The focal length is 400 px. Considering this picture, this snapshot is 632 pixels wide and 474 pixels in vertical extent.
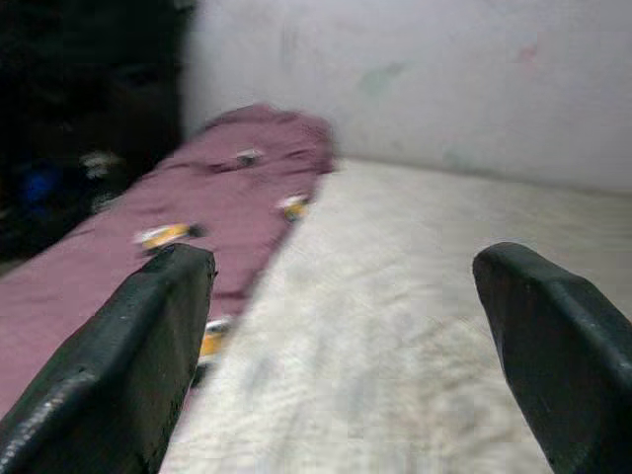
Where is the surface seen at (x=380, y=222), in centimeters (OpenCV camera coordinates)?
(15.4, -2.5, 96.1)

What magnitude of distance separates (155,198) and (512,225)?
863 mm

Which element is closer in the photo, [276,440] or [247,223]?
[276,440]

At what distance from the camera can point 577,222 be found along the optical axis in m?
1.031

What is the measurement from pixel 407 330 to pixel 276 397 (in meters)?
0.240

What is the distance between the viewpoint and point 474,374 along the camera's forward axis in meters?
0.574

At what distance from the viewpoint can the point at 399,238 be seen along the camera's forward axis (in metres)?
0.901

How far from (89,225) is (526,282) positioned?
93.6 centimetres

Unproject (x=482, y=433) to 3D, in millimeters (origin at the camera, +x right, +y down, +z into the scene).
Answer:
(205, 246, 494)

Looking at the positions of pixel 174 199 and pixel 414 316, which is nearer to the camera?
pixel 414 316

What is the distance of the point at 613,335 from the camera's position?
62 mm

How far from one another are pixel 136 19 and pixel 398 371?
102.4cm

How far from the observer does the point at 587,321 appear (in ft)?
0.214

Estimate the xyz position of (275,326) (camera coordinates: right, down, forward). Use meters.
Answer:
(-0.065, 0.147, 0.635)

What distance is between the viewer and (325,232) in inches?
35.54

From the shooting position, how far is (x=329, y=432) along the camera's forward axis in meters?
0.481

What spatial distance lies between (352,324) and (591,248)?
2.089 feet

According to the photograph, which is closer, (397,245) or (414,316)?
(414,316)

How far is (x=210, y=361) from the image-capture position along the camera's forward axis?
1.844ft

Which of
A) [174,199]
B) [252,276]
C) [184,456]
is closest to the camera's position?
[184,456]

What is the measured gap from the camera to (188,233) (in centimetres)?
83.0

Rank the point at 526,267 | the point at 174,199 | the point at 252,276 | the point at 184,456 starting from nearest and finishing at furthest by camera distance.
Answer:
1. the point at 526,267
2. the point at 184,456
3. the point at 252,276
4. the point at 174,199

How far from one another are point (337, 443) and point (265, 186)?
2.276ft
